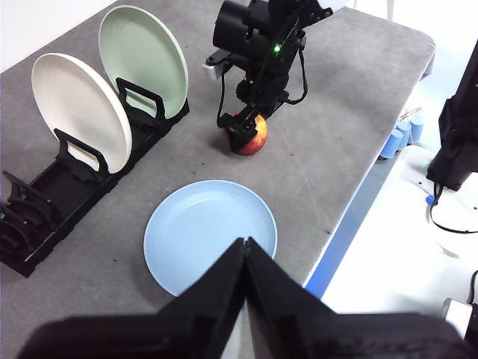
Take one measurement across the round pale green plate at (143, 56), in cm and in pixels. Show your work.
True size ~ 18.9 cm
Edge pixels: (98, 32), (188, 82)
Size in the image = sqrt((188 - 98)**2 + (82 - 32)**2) = 103 px
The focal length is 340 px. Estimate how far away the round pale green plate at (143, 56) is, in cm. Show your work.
Distance from the camera = focal length * true size / size in the image = 340 * 18.9 / 103 = 62.4 cm
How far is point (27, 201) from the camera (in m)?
0.542
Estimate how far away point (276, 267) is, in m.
0.103
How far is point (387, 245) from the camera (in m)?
0.529
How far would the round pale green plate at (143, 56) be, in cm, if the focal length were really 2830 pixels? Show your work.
Distance from the camera = focal length * true size / size in the image = 2830 * 18.9 / 103 = 519.3 cm
